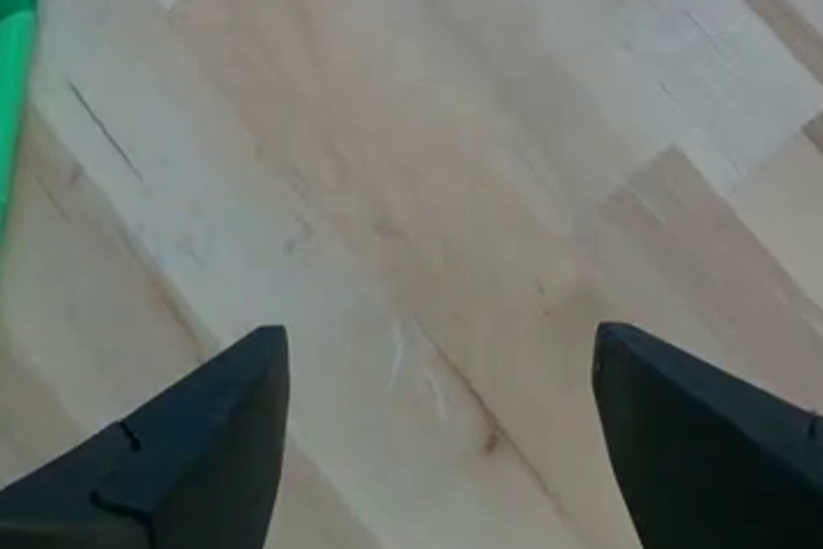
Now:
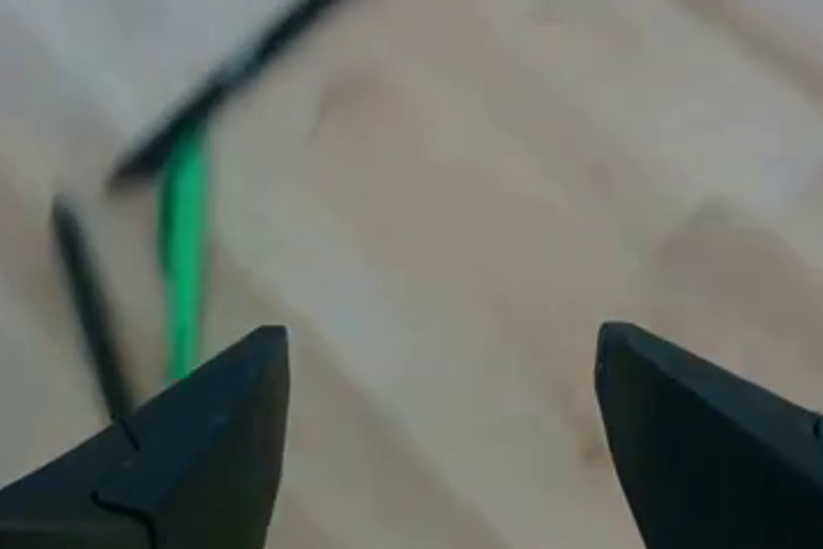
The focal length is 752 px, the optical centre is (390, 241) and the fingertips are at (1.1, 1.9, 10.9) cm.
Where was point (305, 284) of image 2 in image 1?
[151, 199]
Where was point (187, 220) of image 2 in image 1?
out of view
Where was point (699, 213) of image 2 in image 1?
[648, 169]
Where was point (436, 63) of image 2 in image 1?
out of view
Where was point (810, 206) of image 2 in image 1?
[774, 179]
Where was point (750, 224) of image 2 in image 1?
[704, 191]
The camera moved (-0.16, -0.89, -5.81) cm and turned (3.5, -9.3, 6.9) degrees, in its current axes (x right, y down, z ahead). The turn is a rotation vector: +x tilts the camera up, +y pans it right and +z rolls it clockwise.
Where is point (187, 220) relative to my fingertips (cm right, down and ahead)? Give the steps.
In image 1: out of view, so can't triangulate
Depth ~ 28.6 cm
Right of the camera = (x - centre x) * depth / focal length = (187 - 390) * 28.6 / 752 = -7.7 cm
Down from the camera = (y - centre y) * depth / focal length = (220 - 241) * 28.6 / 752 = -0.8 cm
Offset = (right, down, depth) - fingertips = (-7.7, -0.8, 28.6) - (1.1, 1.9, 10.9) = (-8.8, -2.7, 17.7) cm
Between the fingers? no
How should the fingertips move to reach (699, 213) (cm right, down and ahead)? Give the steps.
In image 1: (648, 169)
Lens distortion: small
With the camera's turn undone = (648, 169) rotated by (-3.5, 9.3, -6.9) degrees = (783, 171)
Disparity in x = 783 - 699 = 84 px
Pixels from centre = 783 - 390 = 393 px
Depth = (focal length * move right - pixels from centre * move ahead) / disparity = (752 * (-0.16) - 393 * (-5.81)) / 84 = (-120.32 - (-2283.33)) / 84 = 2163.01 / 84 = 25.8 cm
Right of the camera = (x - centre x) * depth / focal length = (699 - 390) * 25.8 / 752 = 10.6 cm
Down from the camera = (y - centre y) * depth / focal length = (213 - 241) * 25.8 / 752 = -1.0 cm
Offset = (right, down, depth) - fingertips = (10.6, -1.0, 25.8) - (1.1, 1.9, 10.9) = (9.5, -2.9, 14.9) cm
Between the fingers? no
